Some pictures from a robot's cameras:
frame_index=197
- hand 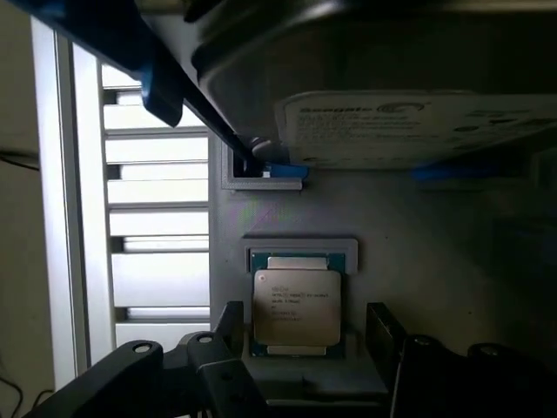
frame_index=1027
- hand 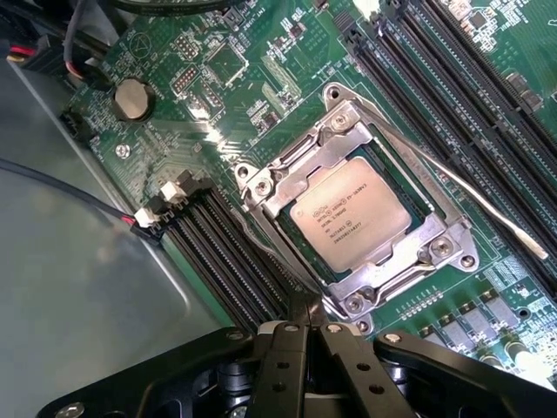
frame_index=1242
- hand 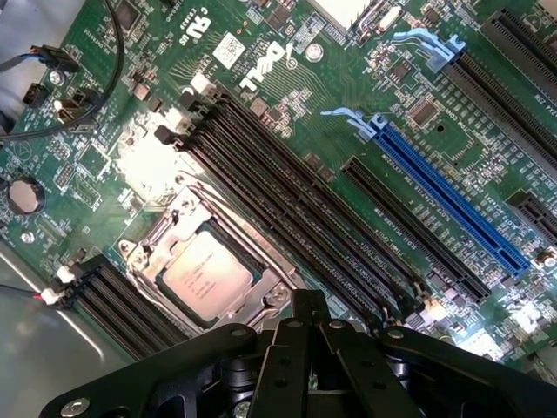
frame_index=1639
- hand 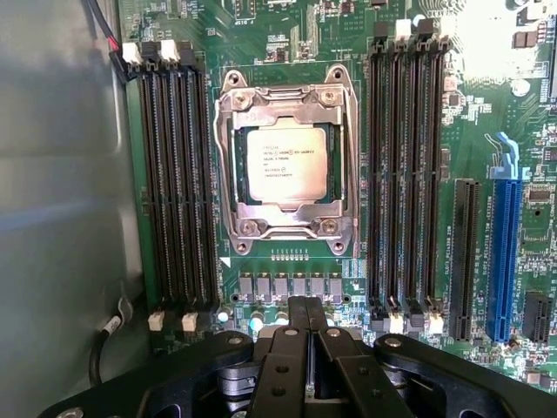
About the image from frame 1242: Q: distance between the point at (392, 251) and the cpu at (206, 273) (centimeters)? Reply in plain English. Looks like 9.8 centimetres.
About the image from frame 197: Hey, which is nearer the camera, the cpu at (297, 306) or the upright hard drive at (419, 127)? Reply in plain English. That would be the upright hard drive.
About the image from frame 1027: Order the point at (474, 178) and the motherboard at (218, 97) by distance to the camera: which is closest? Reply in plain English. The point at (474, 178), I think.
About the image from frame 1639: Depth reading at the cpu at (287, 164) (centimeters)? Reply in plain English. Somewhere near 18.5 centimetres.
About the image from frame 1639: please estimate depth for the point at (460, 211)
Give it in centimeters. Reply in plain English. The depth is 18.3 centimetres.
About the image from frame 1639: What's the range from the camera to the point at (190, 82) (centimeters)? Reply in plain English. It's 18.8 centimetres away.
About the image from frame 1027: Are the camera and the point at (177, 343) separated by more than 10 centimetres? Yes
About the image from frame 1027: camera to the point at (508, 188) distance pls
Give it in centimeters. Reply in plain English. Somewhere near 13.8 centimetres.
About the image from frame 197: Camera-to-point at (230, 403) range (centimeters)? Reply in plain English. It's about 7.1 centimetres away.
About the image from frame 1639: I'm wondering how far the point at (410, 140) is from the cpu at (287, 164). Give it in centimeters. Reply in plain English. Approximately 6.6 centimetres.
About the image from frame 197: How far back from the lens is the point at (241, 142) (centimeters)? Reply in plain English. It's 10.9 centimetres away.
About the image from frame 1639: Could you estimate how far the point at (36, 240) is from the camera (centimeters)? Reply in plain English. Its depth is about 13.7 centimetres.
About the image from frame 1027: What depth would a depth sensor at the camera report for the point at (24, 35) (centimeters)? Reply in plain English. 20.3 centimetres or so.
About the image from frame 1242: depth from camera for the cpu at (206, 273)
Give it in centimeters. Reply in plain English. Approximately 18.7 centimetres.
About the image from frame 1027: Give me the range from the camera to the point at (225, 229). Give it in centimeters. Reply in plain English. 17.6 centimetres or so.
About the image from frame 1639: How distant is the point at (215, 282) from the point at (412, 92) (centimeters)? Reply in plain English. Roughly 15.2 centimetres in a straight line.
